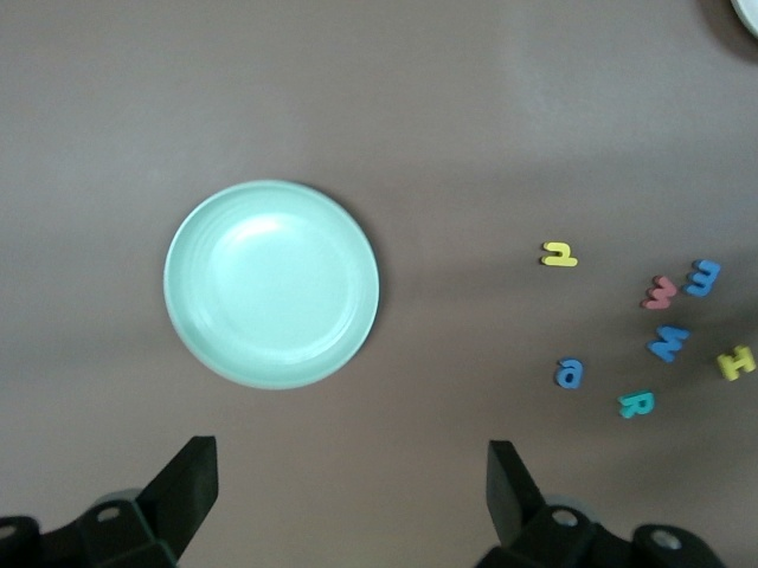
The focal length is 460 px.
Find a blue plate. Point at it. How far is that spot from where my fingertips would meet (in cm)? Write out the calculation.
Where the fingertips would meet: at (353, 462), depth ≈ 16.4 cm
Blue plate: at (272, 275), depth ≈ 44.9 cm
Ahead = object depth - fingertip depth = 44.9 - 16.4 = 28.5 cm
Right of the fingertips ≈ -9.7 cm
Down from the fingertips ≈ -7.6 cm
Straight-line distance = √(ahead² + right² + down²) = √(28.5² + (-9.7)² + (-7.6)²) = 31.0 cm
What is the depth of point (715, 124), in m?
0.445
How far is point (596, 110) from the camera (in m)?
0.433
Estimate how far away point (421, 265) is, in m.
0.461
